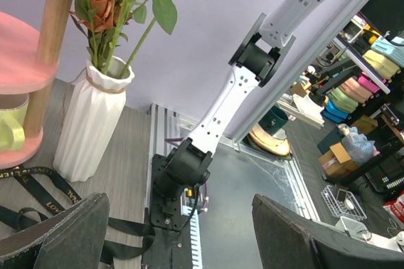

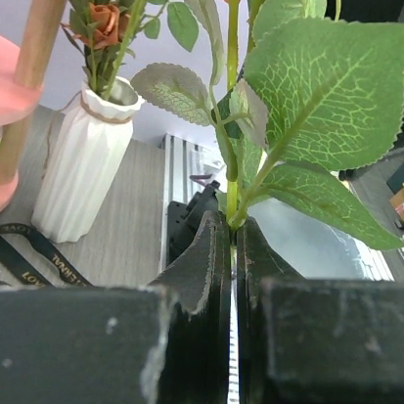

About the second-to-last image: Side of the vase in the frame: left.
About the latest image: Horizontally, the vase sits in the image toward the left.
